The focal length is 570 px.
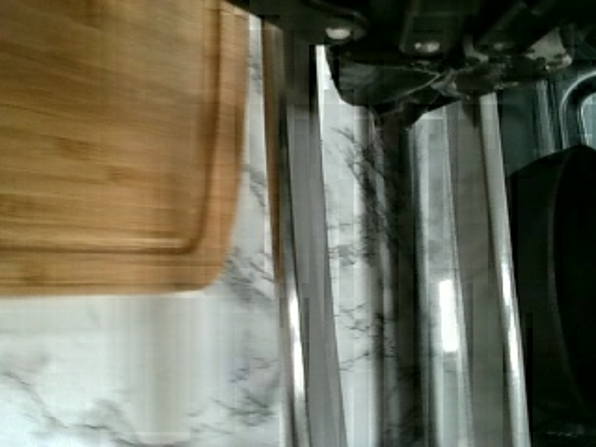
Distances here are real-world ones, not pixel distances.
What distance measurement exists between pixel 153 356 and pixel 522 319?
0.19m

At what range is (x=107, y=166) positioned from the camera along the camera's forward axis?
210mm

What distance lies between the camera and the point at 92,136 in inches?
8.14

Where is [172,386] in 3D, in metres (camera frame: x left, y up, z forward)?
(0.053, -0.069, 0.243)

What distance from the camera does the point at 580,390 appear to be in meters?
0.30

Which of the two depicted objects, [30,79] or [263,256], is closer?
[30,79]

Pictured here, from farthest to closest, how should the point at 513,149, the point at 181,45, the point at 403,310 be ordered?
the point at 513,149, the point at 403,310, the point at 181,45

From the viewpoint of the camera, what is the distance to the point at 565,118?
485mm

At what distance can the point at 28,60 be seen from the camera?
0.633 feet

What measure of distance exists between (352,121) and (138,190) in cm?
17.2

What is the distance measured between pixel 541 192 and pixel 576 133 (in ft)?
0.69

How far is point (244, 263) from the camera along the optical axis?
10.97 inches

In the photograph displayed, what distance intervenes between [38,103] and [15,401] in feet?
0.34

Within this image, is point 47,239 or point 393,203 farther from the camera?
point 393,203

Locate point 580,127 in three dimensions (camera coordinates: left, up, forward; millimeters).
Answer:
(-239, 81, 489)

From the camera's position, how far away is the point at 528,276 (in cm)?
30.0

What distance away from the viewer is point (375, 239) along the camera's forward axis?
1.170ft

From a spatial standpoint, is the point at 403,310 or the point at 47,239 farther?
the point at 403,310

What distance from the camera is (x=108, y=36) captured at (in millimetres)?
216

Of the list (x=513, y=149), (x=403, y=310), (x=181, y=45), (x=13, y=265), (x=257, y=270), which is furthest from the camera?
(x=513, y=149)

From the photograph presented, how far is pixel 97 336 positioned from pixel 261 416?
94 millimetres

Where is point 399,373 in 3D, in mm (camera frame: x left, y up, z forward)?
(-63, -93, 358)

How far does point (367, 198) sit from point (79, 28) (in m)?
0.20
